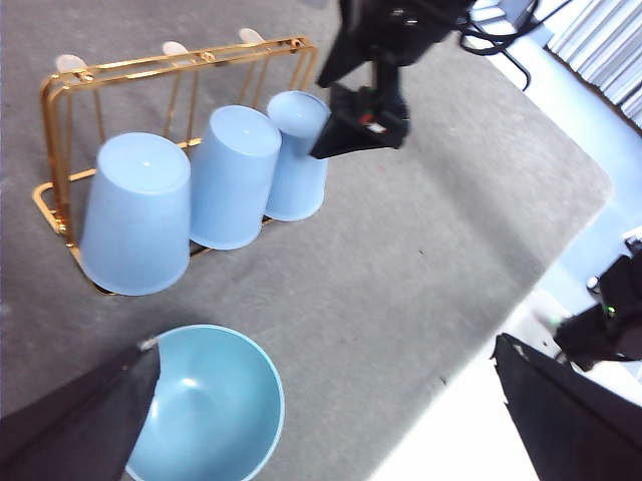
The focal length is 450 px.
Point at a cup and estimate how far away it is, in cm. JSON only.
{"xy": [134, 243], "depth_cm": 31.9}
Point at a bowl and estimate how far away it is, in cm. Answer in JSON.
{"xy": [213, 426], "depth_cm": 36.4}
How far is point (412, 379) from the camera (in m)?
0.47
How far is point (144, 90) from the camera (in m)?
0.55
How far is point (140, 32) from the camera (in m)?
0.61
